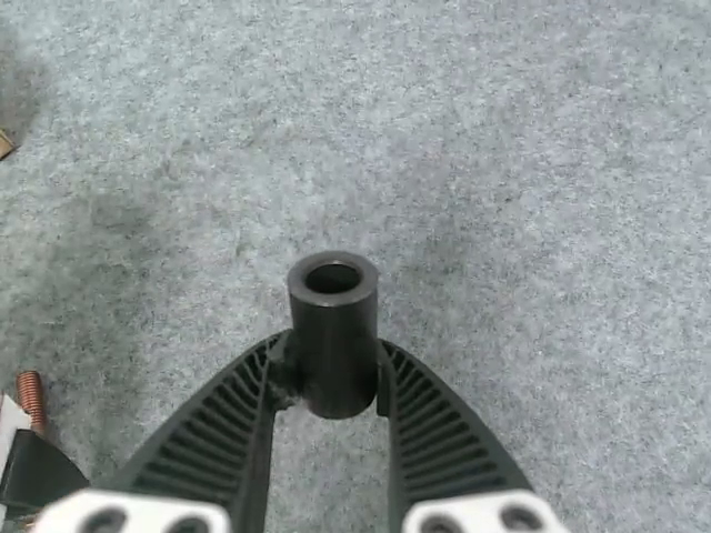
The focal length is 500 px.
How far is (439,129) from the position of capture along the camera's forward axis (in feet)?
0.974

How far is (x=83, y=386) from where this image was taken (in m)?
0.240

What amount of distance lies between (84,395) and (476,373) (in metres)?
0.186

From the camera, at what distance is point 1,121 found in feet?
0.998

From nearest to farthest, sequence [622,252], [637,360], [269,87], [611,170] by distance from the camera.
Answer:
1. [637,360]
2. [622,252]
3. [611,170]
4. [269,87]

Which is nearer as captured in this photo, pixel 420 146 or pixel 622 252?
pixel 622 252

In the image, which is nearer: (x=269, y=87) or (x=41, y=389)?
(x=41, y=389)

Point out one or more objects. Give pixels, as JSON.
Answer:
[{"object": "black sleeve", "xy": [334, 293]}]

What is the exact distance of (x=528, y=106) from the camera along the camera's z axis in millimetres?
303

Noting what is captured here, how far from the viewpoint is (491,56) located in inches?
12.57

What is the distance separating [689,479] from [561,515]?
0.061m

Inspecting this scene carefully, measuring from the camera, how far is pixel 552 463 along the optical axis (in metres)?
0.225

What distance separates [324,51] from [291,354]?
0.842ft

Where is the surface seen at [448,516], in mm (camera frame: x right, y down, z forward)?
(12, 37, 74)

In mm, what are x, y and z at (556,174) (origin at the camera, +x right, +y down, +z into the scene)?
(107, -52, 284)

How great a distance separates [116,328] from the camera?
0.251 m

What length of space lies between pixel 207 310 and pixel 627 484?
0.212m

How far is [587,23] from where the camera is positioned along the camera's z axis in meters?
0.329
